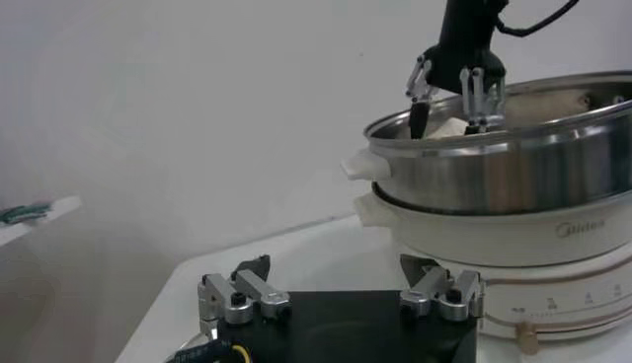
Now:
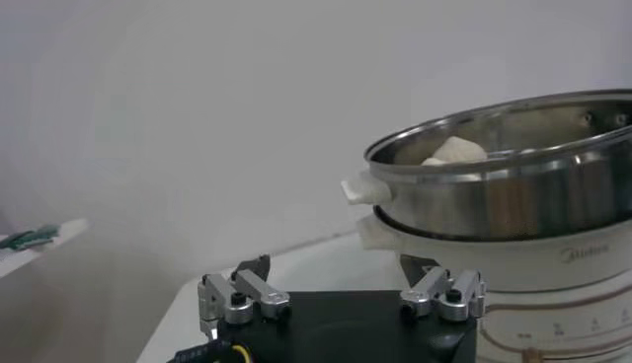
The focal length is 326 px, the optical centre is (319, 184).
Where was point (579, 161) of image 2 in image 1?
[577, 135]
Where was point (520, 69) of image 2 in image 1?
[521, 55]
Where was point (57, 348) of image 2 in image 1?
[52, 327]
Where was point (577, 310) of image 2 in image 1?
[570, 284]
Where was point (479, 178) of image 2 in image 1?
[478, 151]
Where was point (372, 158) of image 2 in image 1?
[372, 135]
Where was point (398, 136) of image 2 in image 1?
[398, 116]
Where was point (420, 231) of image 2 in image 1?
[418, 207]
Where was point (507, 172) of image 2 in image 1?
[506, 145]
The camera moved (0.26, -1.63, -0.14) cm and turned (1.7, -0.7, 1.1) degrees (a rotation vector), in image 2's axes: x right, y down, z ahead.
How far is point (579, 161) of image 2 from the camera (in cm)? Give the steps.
Same point in image 1: (577, 135)
Lens distortion: small
With the camera's turn undone = (577, 135) rotated by (-1.7, 0.7, -1.1) degrees = (582, 139)
Disparity in y = 139 - 161 = -22 px
Pixels from centre = 139 - 184 = -45 px
Depth = (focal length · move down - pixels from centre · move ahead) / disparity = (326 · (-1.63) - (-45) · (-0.14)) / (-22) = (-531.38 - 6.3) / (-22) = -537.68 / (-22) = 24.4 cm
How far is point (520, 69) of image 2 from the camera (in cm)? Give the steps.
Same point in image 1: (521, 55)
Lens distortion: small
With the camera's turn undone = (521, 55) rotated by (-1.7, 0.7, -1.1) degrees = (522, 61)
Disparity in y = 61 - 69 = -8 px, too small to triangulate
Estimated depth ≈ 67.7 cm
